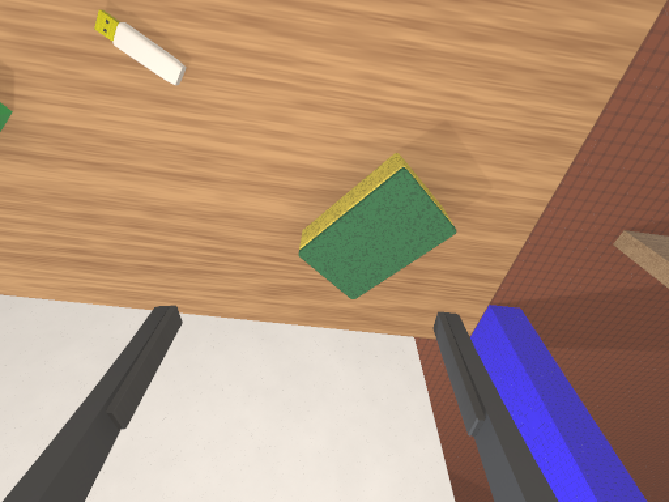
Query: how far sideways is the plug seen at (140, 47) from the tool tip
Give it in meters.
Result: 0.111 meters to the left
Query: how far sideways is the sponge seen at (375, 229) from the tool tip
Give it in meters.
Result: 0.040 meters to the right
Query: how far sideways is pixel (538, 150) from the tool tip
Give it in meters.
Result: 0.164 meters to the right
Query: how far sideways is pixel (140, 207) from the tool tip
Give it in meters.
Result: 0.156 meters to the left
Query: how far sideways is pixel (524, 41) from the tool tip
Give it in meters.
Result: 0.130 meters to the right
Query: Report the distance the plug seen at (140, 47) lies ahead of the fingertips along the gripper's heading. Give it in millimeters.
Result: 147 millimeters
